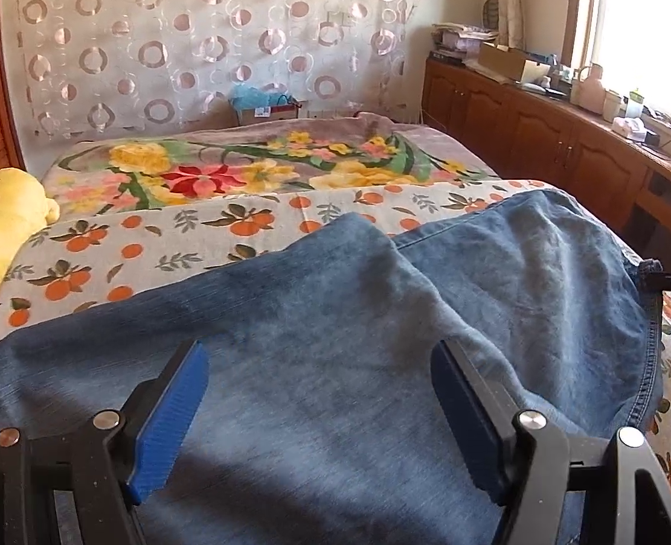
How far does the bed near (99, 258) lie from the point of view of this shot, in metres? The depth is 0.272m.
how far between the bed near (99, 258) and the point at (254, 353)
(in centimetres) About 19.5cm.
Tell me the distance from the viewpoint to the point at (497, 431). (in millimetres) Estimated at 70mm.
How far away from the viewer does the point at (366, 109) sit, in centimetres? Maybe 202.0cm.
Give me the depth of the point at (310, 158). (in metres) Roughly 1.073m.
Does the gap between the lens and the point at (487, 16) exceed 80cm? Yep
